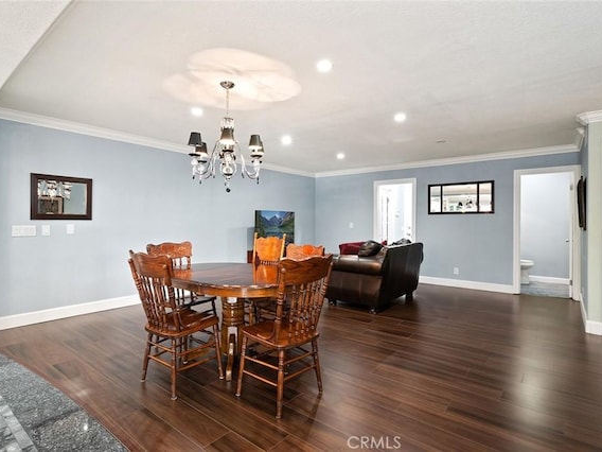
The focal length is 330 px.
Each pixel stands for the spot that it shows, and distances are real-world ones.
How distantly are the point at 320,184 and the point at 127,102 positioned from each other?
18.0 feet

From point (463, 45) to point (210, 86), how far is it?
2.11 metres

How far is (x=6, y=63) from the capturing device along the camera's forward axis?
2.27 metres

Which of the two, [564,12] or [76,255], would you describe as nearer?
[564,12]

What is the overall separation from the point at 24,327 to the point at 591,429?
5279mm

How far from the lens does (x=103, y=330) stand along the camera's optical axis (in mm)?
3733

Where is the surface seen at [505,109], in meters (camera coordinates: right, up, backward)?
(2.24, 1.28, -3.67)

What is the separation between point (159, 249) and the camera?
371 cm

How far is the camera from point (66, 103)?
3.54m

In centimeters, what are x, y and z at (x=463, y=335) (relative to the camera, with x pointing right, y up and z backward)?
(176, -119, -361)

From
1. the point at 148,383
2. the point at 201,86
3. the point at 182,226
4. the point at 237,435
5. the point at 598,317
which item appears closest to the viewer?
the point at 237,435

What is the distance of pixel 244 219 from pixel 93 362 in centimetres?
404

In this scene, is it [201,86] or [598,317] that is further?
[598,317]

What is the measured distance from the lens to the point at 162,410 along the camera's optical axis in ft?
7.08

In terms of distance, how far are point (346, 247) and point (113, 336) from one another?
3.36m

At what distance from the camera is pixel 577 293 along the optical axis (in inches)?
209

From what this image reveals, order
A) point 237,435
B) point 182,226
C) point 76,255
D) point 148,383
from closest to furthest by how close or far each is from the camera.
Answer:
point 237,435, point 148,383, point 76,255, point 182,226

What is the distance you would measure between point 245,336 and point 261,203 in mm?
4827

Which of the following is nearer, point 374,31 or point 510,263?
point 374,31

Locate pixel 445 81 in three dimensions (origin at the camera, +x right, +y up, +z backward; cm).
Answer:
(127, 127, -294)

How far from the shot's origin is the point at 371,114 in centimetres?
384

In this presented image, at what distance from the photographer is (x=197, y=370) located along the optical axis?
2747 millimetres

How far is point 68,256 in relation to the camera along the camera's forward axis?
431 centimetres
